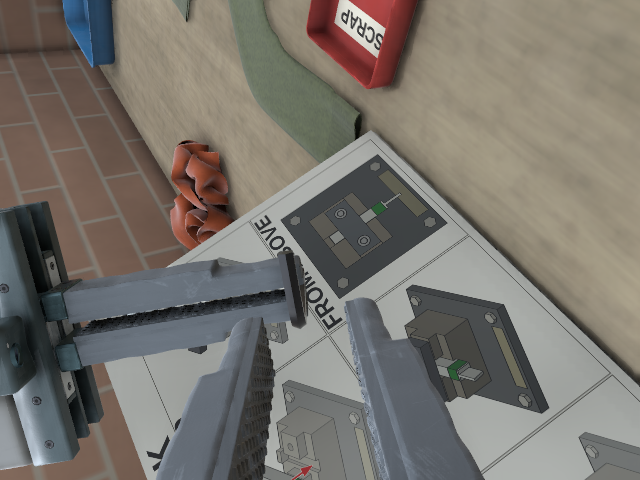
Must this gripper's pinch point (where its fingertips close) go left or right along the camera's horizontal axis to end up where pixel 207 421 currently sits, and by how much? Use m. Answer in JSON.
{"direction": "left", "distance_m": 0.023}

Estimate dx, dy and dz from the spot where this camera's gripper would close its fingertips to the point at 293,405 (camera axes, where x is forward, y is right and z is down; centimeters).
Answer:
(17.7, -1.5, 8.0)

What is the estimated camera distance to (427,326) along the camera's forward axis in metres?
0.39

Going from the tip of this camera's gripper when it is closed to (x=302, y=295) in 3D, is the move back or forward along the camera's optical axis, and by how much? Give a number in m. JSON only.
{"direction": "forward", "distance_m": 0.056}

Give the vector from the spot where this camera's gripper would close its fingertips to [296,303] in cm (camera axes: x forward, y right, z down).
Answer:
(1.5, -0.5, -1.1)

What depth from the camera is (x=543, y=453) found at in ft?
1.07

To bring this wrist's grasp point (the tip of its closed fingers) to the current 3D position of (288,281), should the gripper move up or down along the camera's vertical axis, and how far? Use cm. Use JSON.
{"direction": "up", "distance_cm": 2.0}

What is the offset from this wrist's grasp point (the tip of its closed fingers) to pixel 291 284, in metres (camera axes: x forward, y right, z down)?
(0.013, -0.007, -0.019)

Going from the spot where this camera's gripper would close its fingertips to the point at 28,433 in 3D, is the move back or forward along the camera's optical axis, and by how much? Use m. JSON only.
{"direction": "forward", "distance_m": 0.067}

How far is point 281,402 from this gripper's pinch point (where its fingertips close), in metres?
0.20

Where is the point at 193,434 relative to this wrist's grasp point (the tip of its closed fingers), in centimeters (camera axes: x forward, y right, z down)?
(-8.0, -2.5, 0.8)

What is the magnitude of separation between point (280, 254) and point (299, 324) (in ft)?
0.10

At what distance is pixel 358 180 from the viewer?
18.50 inches

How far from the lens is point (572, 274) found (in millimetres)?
360

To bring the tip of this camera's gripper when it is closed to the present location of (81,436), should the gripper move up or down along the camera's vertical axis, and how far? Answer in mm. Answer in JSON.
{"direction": "down", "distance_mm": 70}

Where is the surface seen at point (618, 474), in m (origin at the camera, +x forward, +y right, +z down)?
(0.312, 0.172, 0.135)

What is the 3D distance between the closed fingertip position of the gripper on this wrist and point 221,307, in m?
0.09

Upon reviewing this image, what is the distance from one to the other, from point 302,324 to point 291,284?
0.02 metres

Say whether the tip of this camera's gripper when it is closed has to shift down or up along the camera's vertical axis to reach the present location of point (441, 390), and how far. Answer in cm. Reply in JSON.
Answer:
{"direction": "down", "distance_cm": 6.3}
